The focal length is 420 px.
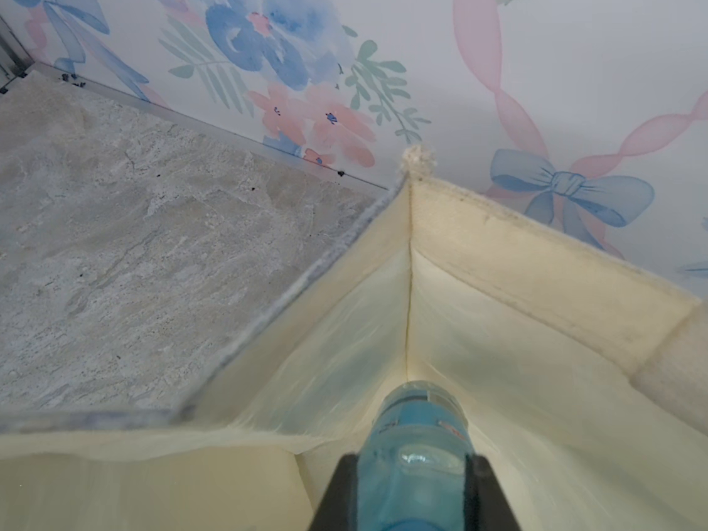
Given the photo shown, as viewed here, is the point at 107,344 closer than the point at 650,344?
No

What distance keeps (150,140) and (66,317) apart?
0.197 m

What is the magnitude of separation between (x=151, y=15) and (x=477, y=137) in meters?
0.341

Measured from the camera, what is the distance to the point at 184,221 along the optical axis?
1.528 feet

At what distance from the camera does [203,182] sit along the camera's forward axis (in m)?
0.486

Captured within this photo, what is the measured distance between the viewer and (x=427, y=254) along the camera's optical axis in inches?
5.24

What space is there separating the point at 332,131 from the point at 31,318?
0.313 meters

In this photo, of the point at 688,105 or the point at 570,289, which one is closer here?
the point at 570,289

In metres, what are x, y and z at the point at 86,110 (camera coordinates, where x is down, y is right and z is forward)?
(-0.172, -0.304, 0.544)

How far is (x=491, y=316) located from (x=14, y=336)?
44.0cm

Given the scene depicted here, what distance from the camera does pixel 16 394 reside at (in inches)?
15.78

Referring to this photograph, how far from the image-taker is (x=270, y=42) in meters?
0.400

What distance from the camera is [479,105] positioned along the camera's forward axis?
346 mm

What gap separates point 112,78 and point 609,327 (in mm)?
629

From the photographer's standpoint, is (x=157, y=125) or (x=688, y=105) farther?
(x=157, y=125)

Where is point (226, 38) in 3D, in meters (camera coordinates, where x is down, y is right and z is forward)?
(-0.205, -0.118, 0.421)

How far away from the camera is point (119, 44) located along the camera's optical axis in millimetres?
504

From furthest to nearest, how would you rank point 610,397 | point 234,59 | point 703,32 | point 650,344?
point 234,59, point 703,32, point 610,397, point 650,344

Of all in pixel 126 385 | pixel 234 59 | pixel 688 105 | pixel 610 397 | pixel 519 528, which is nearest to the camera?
pixel 519 528

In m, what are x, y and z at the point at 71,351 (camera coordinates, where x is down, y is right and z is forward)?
(0.066, -0.235, 0.413)

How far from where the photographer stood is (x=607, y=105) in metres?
0.290

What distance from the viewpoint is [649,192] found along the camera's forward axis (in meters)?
0.330

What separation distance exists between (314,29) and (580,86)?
0.744 ft
